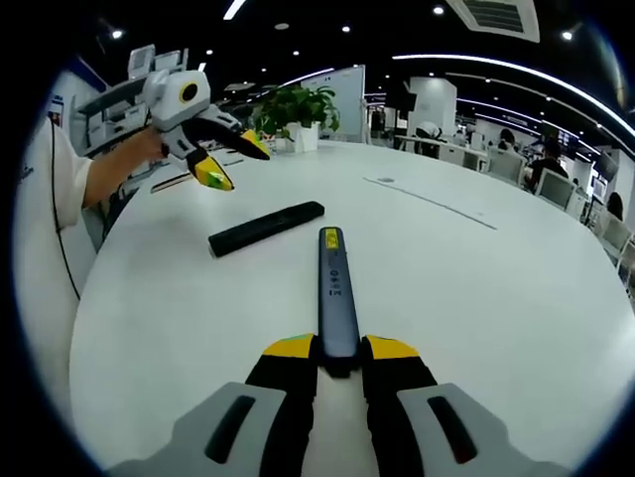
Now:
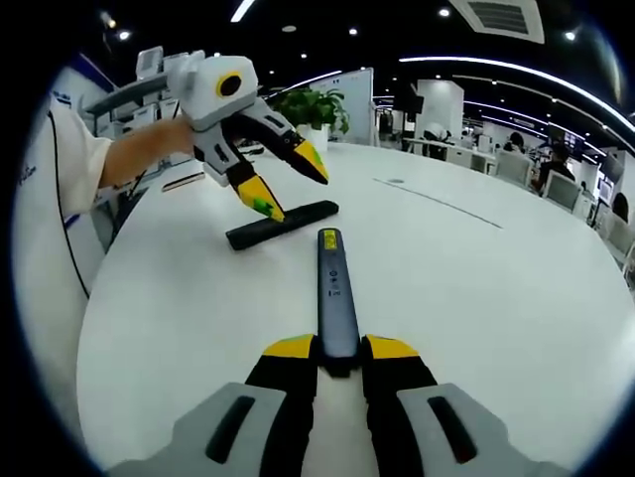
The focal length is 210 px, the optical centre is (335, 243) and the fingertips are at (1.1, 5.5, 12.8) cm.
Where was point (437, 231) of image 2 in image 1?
[429, 232]
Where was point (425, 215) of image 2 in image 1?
[416, 215]
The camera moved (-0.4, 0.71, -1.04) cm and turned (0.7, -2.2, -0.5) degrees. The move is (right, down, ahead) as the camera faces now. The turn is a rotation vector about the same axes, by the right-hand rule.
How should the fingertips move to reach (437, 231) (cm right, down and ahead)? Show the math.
In image 1: (429, 232)
Lens distortion: small
Corrected for the turn = (429, 232) rotated by (-0.7, 2.2, 0.5) degrees = (439, 235)
Shift in y = 235 - 231 = 4 px, too small to triangulate
Depth by eye ≈ 25.2 cm
Right of the camera ≈ 13.3 cm
Down from the camera ≈ -1.7 cm
Offset = (right, down, depth) - fingertips = (13.3, -1.7, 25.2) - (1.1, 5.5, 12.8) = (12.2, -7.2, 12.4) cm
Is that point where the fingertips would close? no
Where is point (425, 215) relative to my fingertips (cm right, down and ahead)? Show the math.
In image 1: (416, 215)
Lens distortion: small
Corrected for the turn = (416, 215) rotated by (-0.7, 2.2, 0.5) degrees = (426, 218)
Shift in y = 218 - 215 = 3 px, too small to triangulate
Depth by eye ≈ 29.4 cm
Right of the camera ≈ 13.5 cm
Down from the camera ≈ -4.3 cm
Offset = (right, down, depth) - fingertips = (13.5, -4.3, 29.4) - (1.1, 5.5, 12.8) = (12.4, -9.8, 16.6) cm
Is that point where the fingertips would close? no
